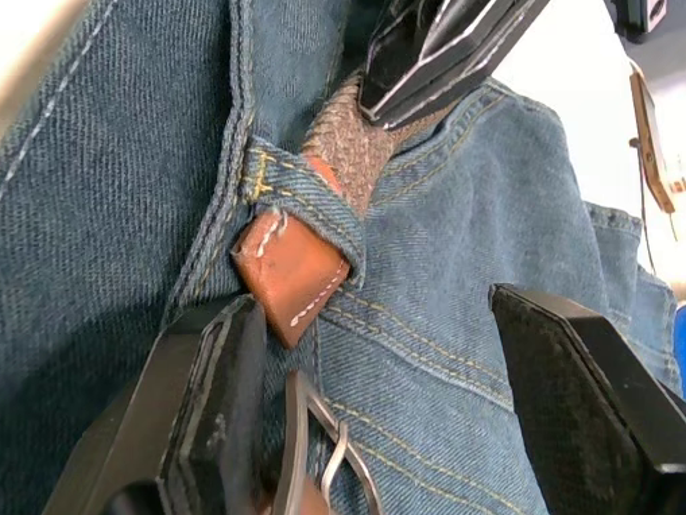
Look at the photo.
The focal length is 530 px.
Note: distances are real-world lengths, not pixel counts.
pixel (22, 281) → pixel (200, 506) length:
4.3 centimeters.
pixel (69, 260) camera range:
8.4 centimeters.
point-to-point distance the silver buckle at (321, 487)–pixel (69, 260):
6.4 centimeters.
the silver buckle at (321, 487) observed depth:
10.5 centimeters.
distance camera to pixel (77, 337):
8.1 centimeters.
